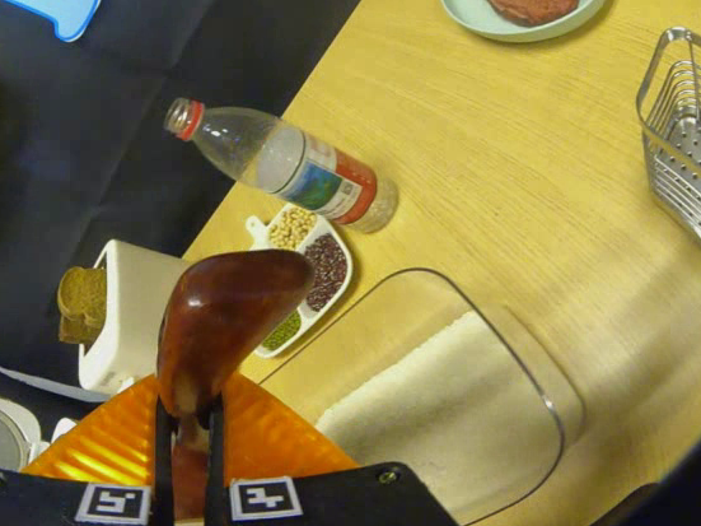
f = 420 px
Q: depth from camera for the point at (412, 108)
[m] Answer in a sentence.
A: The depth is 0.408 meters.
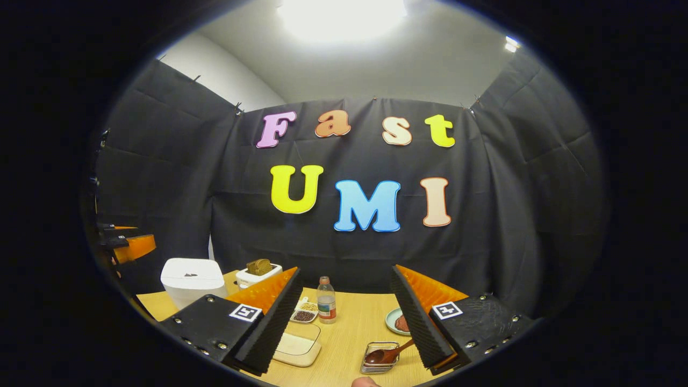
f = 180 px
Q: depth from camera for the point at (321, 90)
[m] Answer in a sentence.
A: The depth is 2.163 meters.
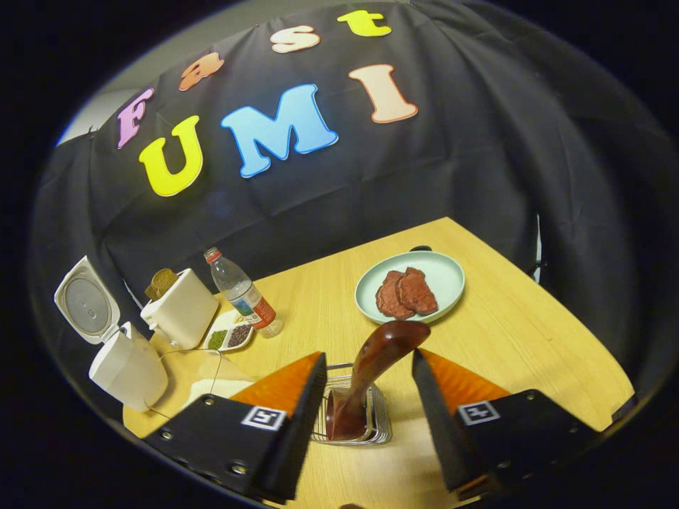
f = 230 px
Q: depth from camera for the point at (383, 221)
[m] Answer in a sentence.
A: The depth is 0.759 meters.
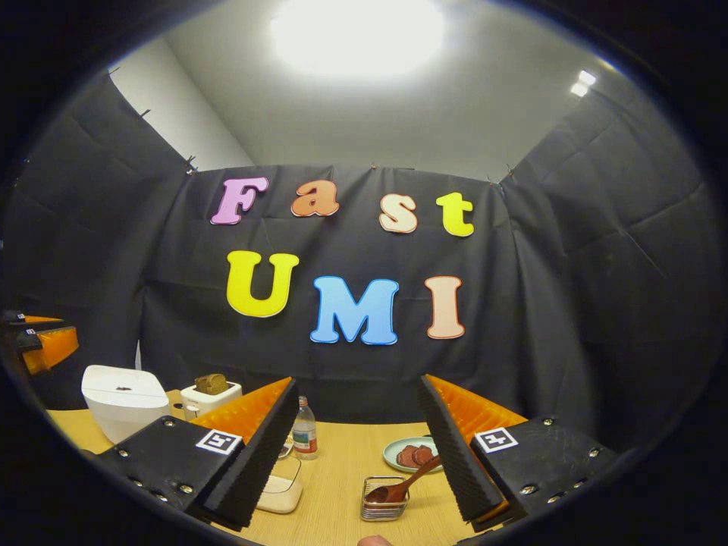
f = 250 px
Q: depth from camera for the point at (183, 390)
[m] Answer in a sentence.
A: The depth is 0.457 meters.
